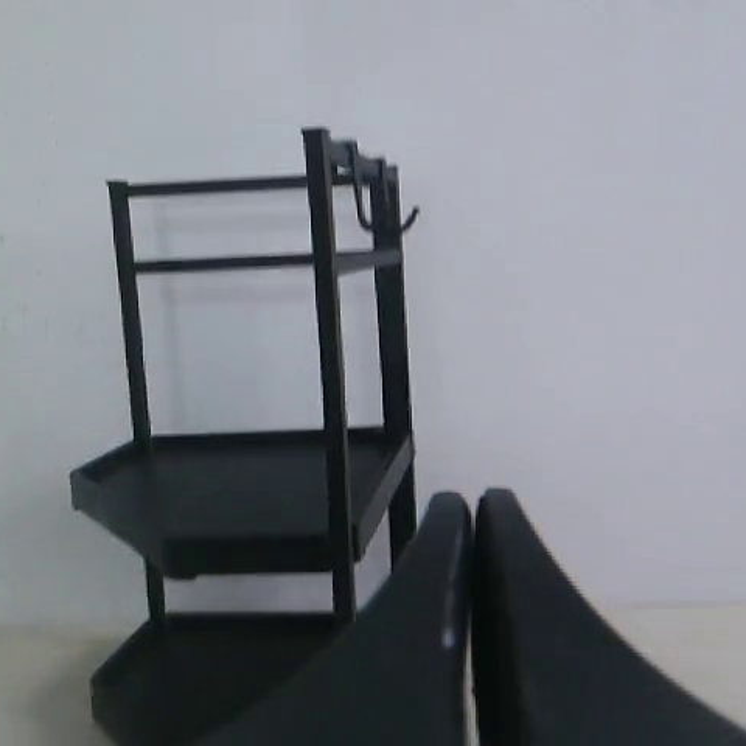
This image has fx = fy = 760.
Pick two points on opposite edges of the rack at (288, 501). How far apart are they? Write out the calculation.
Real span ≈ 22.8 cm
Edges: (133, 430), (412, 432)
Span in pixels = √((412 − 133)² + (432 − 430)²) = 279 px
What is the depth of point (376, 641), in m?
0.076
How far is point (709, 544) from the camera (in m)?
0.685
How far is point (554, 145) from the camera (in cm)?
64.1
